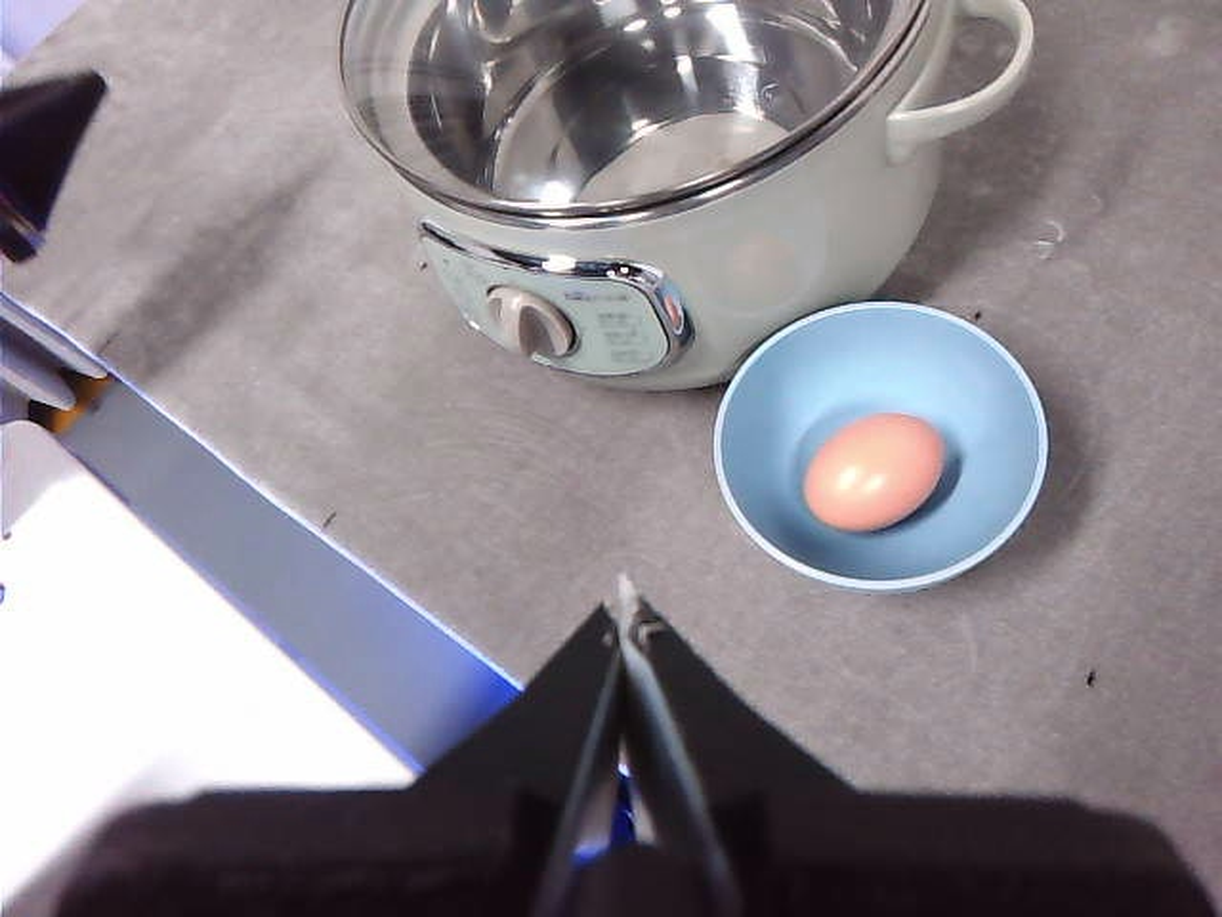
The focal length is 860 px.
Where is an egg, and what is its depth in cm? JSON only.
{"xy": [871, 476], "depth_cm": 34.0}
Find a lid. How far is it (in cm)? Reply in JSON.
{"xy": [516, 106], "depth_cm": 42.8}
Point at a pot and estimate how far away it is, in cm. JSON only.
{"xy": [652, 195], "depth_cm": 29.1}
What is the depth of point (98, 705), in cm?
43.7
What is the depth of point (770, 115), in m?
0.447
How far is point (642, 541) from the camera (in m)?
0.392
